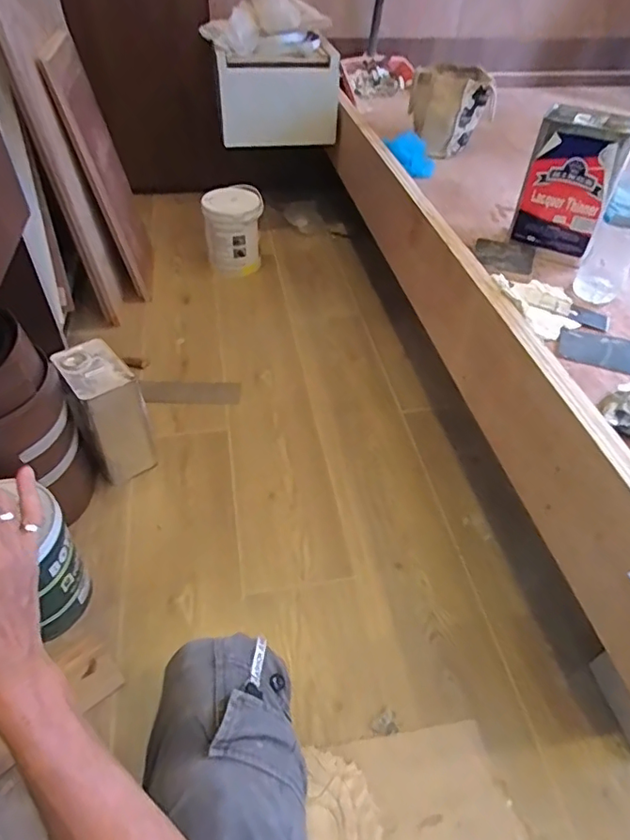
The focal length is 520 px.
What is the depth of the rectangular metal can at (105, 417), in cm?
105.1
